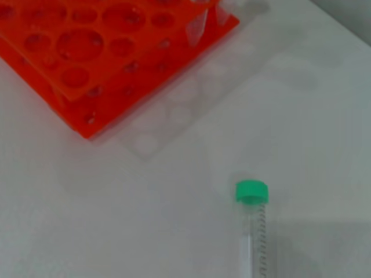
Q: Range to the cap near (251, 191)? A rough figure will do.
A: Roughly 26 centimeters.
